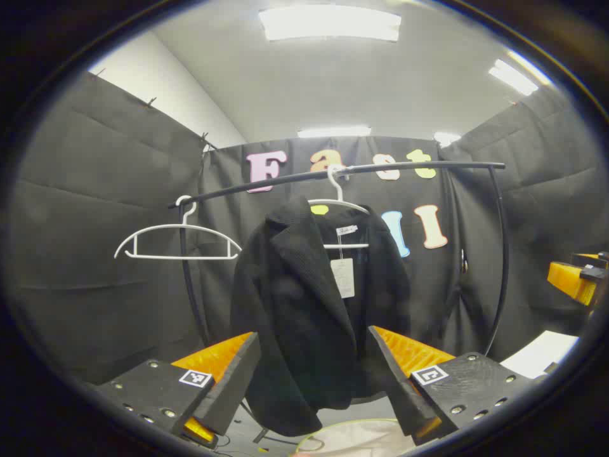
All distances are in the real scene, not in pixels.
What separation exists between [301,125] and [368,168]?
2747 mm

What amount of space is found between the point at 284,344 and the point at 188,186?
4.193 feet

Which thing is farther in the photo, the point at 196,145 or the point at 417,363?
the point at 196,145

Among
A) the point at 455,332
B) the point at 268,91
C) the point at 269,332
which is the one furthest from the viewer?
the point at 268,91

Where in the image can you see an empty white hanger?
[176,244]

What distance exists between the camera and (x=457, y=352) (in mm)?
730

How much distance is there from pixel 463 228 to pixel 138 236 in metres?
1.75

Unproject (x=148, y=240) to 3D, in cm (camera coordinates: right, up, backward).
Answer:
(-78.6, -6.7, -79.6)

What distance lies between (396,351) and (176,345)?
1170mm

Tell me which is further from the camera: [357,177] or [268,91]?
[268,91]

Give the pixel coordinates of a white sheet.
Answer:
(538,355)

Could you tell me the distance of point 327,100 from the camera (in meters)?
2.09

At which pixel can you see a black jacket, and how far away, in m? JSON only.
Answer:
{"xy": [310, 304], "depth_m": 0.289}

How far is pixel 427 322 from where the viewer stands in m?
0.87

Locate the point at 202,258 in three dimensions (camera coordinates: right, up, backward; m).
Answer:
(-0.311, -0.100, -0.555)

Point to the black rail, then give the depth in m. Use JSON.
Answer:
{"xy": [378, 167], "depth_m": 0.425}

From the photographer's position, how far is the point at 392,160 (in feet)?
3.96

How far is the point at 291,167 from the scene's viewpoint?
4.380 ft

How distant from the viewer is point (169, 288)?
33.97 inches

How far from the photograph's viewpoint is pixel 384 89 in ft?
5.64

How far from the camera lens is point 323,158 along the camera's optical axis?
133.7 centimetres
